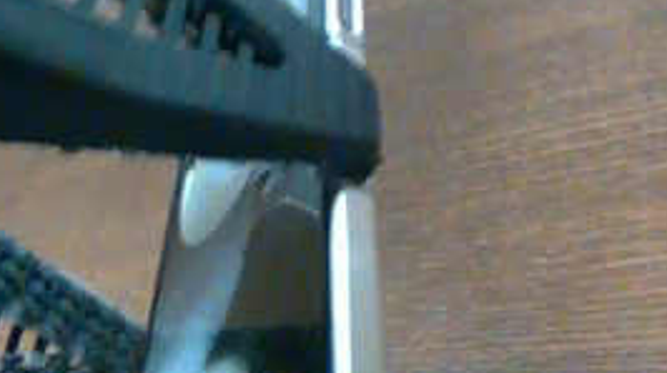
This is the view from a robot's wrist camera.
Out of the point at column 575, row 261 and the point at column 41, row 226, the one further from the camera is the point at column 41, row 226.
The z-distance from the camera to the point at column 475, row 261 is 9 in.
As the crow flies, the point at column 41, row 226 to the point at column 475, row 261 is 10 in.
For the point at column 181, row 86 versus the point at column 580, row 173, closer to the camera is the point at column 181, row 86.
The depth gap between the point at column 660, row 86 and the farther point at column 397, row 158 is 2 in.
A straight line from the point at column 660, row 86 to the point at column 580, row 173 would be 1 in long.
